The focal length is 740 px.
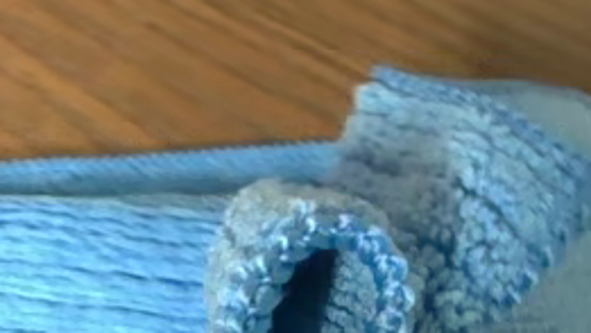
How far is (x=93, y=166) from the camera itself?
7.35 inches

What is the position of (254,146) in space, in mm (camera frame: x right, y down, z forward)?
(-11, -5, 187)

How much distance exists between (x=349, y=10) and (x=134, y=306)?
0.312 feet

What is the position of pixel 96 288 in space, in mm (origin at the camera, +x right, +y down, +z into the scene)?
(-46, 28, 169)

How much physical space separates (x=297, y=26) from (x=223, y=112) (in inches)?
1.22

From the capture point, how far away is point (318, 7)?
198mm

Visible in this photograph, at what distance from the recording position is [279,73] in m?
0.19

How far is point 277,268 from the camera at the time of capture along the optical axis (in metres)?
0.08

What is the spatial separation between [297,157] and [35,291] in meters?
0.07

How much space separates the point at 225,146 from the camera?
0.616ft

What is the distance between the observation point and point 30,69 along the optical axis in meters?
0.20

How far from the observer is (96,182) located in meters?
0.18

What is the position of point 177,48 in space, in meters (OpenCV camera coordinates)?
(-0.032, -0.032, 0.196)

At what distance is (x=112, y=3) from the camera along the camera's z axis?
20.0 centimetres

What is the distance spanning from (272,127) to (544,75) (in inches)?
2.80

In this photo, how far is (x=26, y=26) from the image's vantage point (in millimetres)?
199

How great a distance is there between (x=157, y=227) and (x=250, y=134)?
0.113ft
